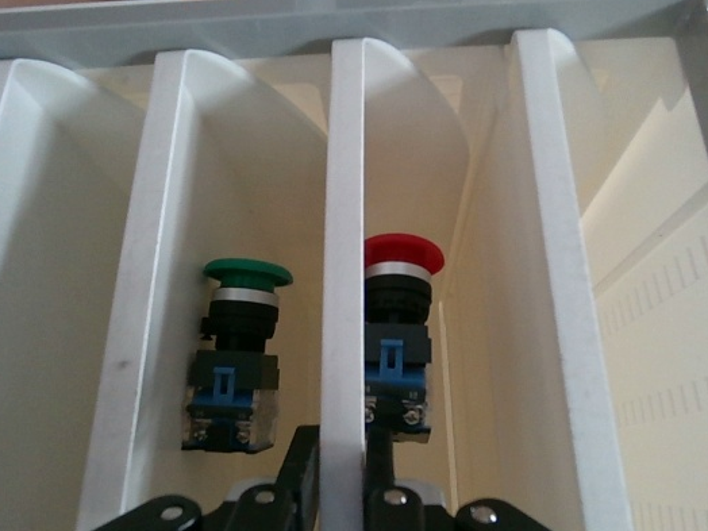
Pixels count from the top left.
1. Need depth of the spot at pixel 11,377 from the camera. In centimetres, please. Digits only.
20.0
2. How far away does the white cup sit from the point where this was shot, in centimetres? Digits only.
no white cup in view
3. Point to a green-capped button, then give the depth in centimetres.
237,339, 21.8cm
4. What distance is the spot at pixel 274,245 from the camera at, in centimetres? Digits only.
33.1
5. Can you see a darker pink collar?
no
6. What's the depth of the red-capped button in this frame, in centimetres? Digits only.
20.6
